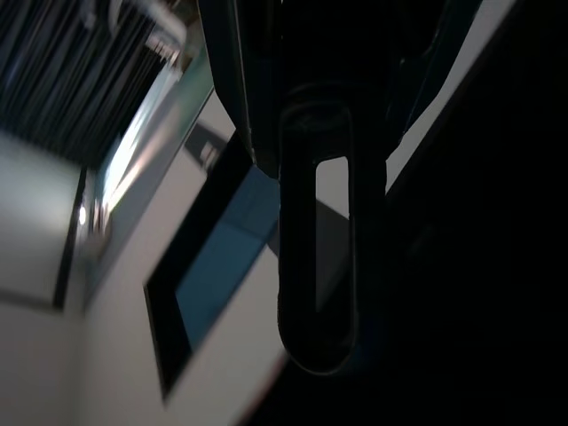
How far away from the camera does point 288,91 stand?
66 mm

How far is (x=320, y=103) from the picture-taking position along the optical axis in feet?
0.219

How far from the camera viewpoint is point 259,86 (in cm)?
6.3

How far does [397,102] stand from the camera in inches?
2.76

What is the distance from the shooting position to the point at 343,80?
2.57 inches

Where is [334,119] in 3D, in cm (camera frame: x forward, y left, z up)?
(6.9, -1.1, 1.9)

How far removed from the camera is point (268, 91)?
0.208ft

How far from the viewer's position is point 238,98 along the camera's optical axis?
0.067 meters

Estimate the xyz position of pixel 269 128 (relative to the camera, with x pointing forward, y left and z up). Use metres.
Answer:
(0.071, 0.002, 0.018)

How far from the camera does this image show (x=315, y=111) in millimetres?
68

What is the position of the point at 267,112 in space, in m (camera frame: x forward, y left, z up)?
(0.068, 0.003, 0.020)

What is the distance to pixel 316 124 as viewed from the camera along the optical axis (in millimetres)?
70
